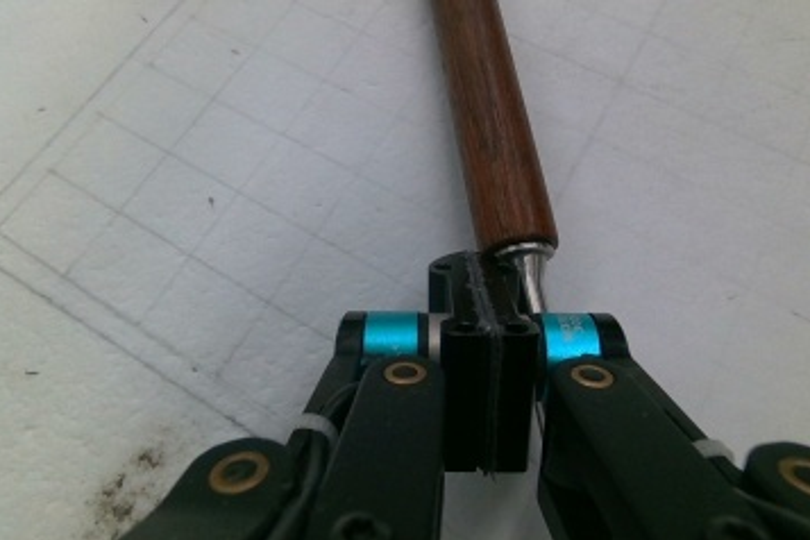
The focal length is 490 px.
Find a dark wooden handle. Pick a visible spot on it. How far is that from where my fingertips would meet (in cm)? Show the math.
Where the fingertips would meet: at (464, 304), depth ≈ 11.4 cm
Dark wooden handle: at (511, 209), depth ≈ 9.1 cm
Ahead = object depth - fingertip depth = 9.1 - 11.4 = -2.3 cm
Right of the fingertips ≈ 0.7 cm
Down from the fingertips ≈ -1.9 cm
Straight-line distance = sqrt(ahead^2 + right^2 + down^2) = sqrt((-2.3)^2 + 0.7^2 + (-1.9)^2) = 3.1 cm
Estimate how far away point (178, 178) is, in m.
0.126
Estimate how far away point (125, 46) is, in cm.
14.0
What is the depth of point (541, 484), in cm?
7.5
